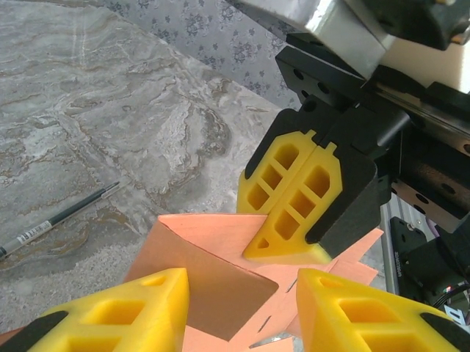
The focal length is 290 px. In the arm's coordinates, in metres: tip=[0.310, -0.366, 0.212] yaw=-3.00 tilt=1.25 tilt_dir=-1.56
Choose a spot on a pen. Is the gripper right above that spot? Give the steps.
Pen: pixel (105, 192)
Where the gripper would land: (236, 290)
Gap right in the picture: about -0.082 m
Gap up in the picture: about 0.159 m
Picture right, in the arm's axes = (cos(yaw), sin(yaw)) = (cos(-3.00), sin(-3.00)) = (-0.990, -0.141)
Picture up, in the arm's axes = (-sin(yaw), cos(yaw)) = (0.141, -0.990)
Move = gap right * picture right + gap up * picture up = -0.082 * (-0.990, -0.141) + 0.159 * (0.141, -0.990) = (0.104, -0.146) m
Goal = tip + move = (0.310, -0.366) + (0.104, -0.146) = (0.414, -0.512) m
Distance to move = sqrt(0.104^2 + (-0.146)^2) = 0.179 m
Lined up (within 0.02 m)? 0.179 >= 0.02, so no
